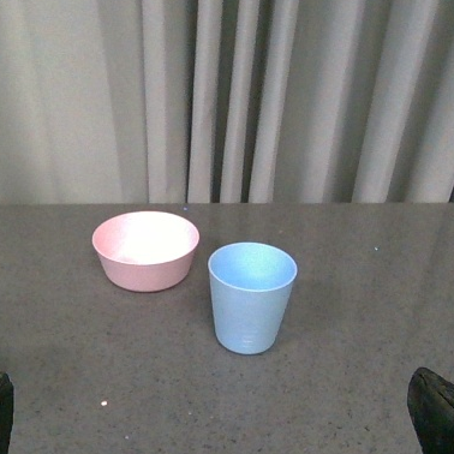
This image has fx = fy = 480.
(1) How long is the cup near (x=254, y=275) in actual size?
(A) 5 cm
(B) 10 cm
Solution: B
(2) Would you mind estimating how wide the cup near (x=254, y=275) is?
(A) 13 cm
(B) 6 cm
Solution: B
